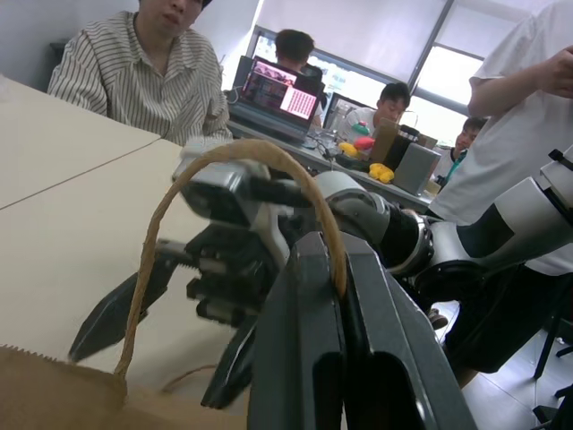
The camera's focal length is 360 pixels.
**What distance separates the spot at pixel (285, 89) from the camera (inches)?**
47.3 inches

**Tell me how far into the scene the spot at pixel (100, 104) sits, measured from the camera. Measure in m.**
0.977 metres

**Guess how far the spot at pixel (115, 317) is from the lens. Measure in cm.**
17.3 centimetres

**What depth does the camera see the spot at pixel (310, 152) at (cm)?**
113.0 centimetres

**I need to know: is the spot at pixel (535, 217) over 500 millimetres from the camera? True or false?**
false

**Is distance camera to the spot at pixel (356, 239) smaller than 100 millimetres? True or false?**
true

